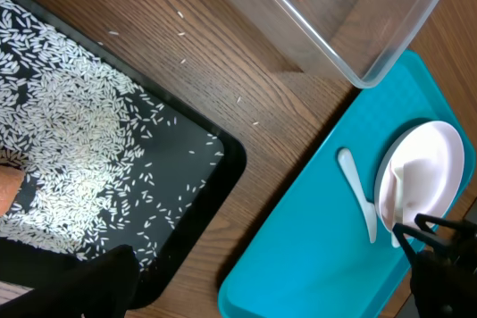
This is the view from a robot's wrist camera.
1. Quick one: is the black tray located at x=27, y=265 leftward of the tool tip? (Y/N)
Y
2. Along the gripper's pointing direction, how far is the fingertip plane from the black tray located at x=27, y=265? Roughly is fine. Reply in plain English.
Looking down the gripper's axis, the fingertips are behind the black tray located at x=27, y=265 by 0.10 m.
